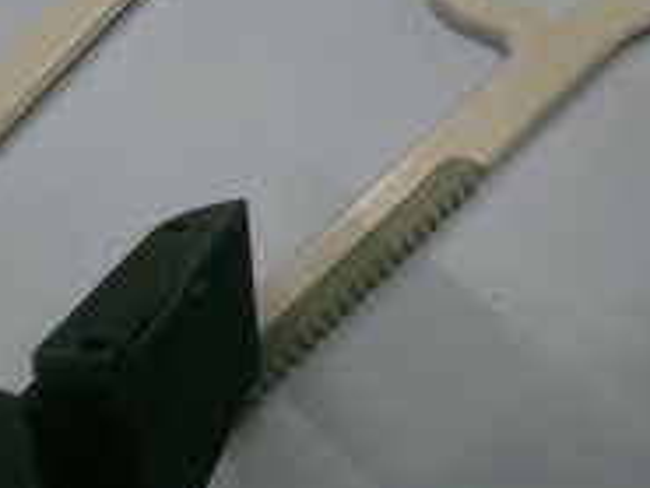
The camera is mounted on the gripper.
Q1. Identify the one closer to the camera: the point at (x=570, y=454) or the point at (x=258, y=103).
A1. the point at (x=570, y=454)

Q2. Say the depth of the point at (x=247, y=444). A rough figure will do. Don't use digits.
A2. eleven centimetres

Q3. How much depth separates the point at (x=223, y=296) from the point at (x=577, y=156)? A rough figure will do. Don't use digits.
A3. three centimetres

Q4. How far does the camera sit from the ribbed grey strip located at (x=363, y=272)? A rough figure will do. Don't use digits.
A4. eleven centimetres

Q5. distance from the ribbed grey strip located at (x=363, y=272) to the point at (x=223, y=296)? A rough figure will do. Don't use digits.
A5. three centimetres

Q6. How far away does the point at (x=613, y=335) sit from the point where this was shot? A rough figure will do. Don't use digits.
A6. ten centimetres

